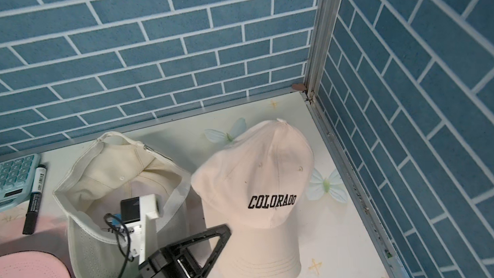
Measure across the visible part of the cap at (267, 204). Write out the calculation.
True span ≈ 14.1 cm
Edges: (206, 224), (302, 194)
Apparent span = √((302 − 206)² + (224 − 194)²) = 101 px
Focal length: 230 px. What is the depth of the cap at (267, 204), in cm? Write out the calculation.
Depth = focal length × true span / apparent span = 230 × 14.1 / 101 = 32.1 cm
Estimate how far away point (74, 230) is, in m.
0.363
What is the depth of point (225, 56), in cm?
51.9
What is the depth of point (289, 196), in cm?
31.3
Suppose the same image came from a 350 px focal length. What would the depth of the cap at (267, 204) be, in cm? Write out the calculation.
Depth = focal length × true span / apparent span = 350 × 14.1 / 101 = 48.9 cm
